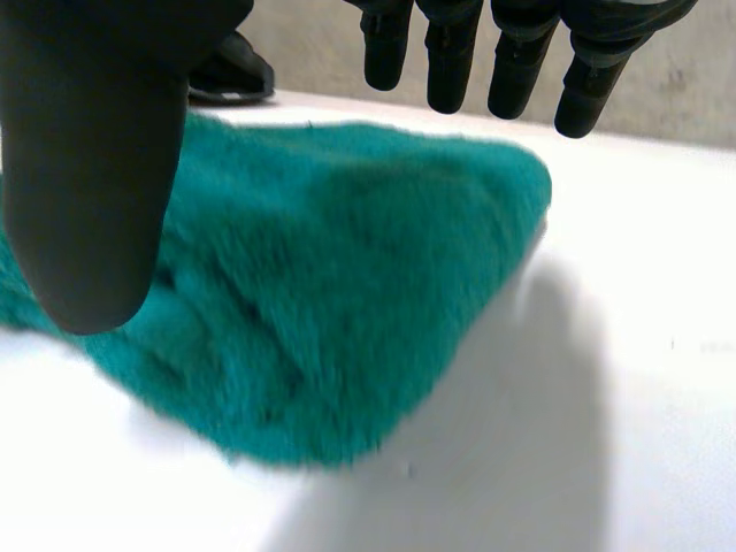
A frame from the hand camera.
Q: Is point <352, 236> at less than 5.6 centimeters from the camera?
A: Nope.
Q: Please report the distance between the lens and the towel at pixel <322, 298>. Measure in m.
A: 0.106 meters.
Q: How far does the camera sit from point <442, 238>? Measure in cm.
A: 13.6 centimeters.
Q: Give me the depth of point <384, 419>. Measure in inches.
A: 3.9 inches.
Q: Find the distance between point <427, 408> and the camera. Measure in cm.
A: 12.8 centimeters.
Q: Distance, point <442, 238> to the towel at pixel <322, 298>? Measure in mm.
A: 47 millimeters.
